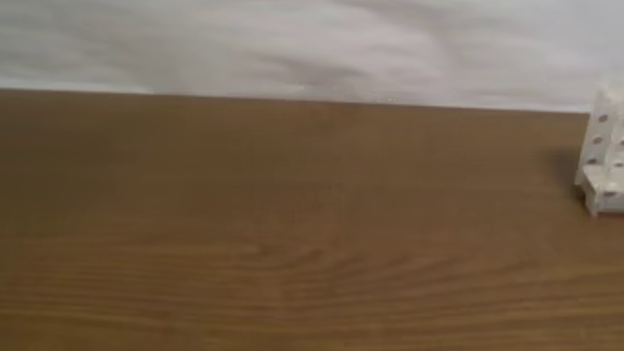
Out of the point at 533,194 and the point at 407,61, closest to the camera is the point at 533,194.
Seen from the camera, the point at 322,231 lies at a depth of 43.4 cm.
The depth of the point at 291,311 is 36.1 cm.
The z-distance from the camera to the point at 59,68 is 66.3 cm.
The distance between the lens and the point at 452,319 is 35.4 cm.
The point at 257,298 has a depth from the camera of 37.2 cm.
